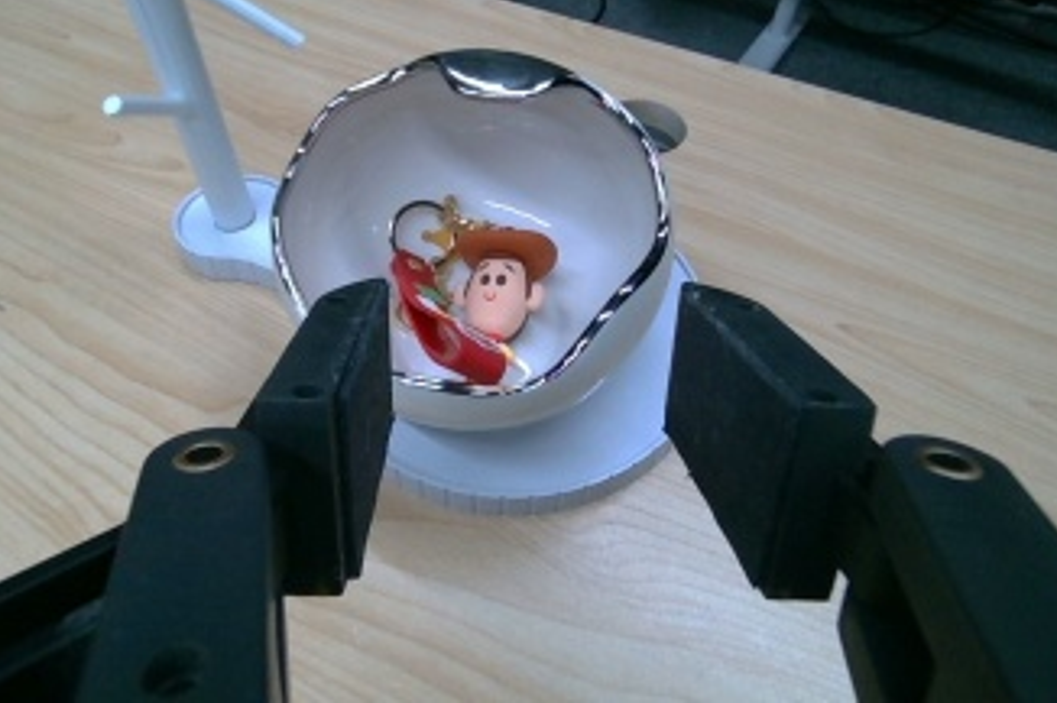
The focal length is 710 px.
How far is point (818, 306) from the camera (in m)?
0.318
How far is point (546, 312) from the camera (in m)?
0.281
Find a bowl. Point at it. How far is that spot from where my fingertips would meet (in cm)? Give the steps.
Where the fingertips would meet: at (531, 355), depth ≈ 11.2 cm
Bowl: at (475, 131), depth ≈ 29.0 cm
Forward = object depth − fingertip depth = 29.0 − 11.2 = 17.8 cm
Right of the fingertips ≈ -0.9 cm
Down from the fingertips ≈ -8.2 cm
Total distance = √(forward² + right² + down²) = √(17.8² + (-0.9)² + (-8.2)²) = 19.6 cm
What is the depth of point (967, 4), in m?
1.716
